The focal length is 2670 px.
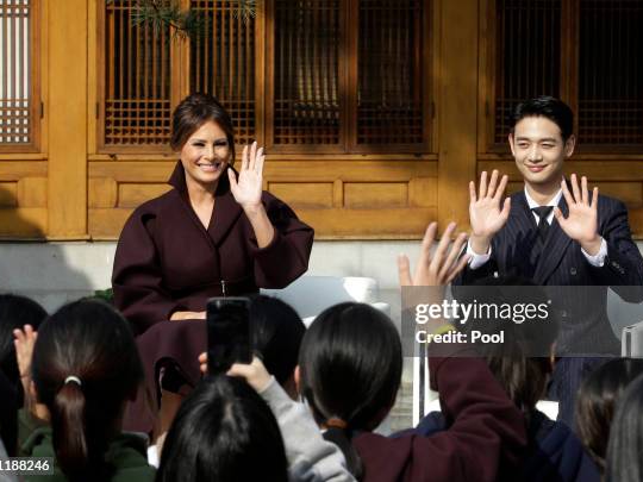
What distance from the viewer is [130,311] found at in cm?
995

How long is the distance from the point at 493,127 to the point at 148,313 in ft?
27.1

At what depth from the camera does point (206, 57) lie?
1801 cm

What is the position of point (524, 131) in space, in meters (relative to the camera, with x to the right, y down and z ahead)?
(0.73, -0.39, 9.61)

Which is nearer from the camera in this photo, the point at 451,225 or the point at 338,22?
the point at 451,225

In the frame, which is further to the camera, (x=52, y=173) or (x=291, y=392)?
(x=52, y=173)

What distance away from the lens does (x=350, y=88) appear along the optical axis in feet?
59.1

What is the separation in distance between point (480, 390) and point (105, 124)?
465 inches

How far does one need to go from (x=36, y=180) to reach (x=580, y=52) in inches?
149

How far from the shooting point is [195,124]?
1038 cm

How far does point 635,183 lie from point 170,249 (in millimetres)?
8386

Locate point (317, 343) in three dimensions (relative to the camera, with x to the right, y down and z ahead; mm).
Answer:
(-9, 231, 6020)

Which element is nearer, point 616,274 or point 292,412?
point 292,412

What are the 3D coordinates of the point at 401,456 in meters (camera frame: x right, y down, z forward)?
(0.18, 0.49, 6.05)

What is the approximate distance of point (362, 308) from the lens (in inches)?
244

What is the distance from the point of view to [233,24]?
18032mm

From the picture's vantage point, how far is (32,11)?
17.9 metres

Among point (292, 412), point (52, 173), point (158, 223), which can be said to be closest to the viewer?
point (292, 412)

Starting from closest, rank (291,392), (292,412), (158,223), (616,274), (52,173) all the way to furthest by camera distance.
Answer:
(292,412) < (291,392) < (616,274) < (158,223) < (52,173)

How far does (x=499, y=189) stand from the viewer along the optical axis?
29.2 ft

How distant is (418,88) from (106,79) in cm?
211

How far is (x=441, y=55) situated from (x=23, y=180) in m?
2.93

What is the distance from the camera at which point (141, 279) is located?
10099 mm
